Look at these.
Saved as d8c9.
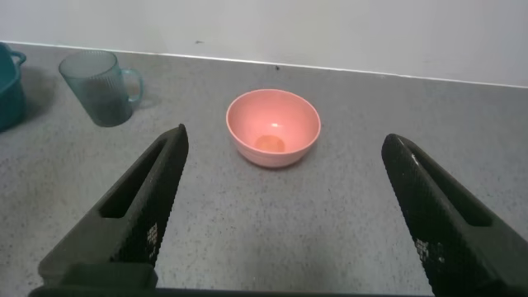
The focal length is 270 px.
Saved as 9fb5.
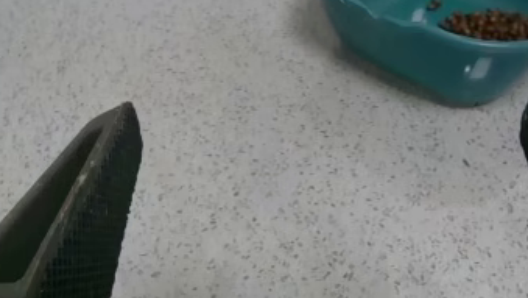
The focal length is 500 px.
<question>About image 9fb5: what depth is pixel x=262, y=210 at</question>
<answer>32 cm</answer>
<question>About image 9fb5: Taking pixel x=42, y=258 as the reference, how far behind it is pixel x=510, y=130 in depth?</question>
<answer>27 cm</answer>
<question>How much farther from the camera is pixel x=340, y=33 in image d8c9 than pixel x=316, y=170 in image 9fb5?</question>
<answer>27 cm</answer>
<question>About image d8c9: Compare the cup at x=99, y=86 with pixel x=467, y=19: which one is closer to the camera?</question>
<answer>The cup at x=99, y=86</answer>
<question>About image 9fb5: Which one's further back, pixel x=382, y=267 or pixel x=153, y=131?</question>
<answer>Pixel x=153, y=131</answer>
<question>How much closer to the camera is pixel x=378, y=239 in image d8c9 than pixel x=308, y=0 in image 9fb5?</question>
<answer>11 cm</answer>
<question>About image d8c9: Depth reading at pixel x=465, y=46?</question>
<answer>62 cm</answer>
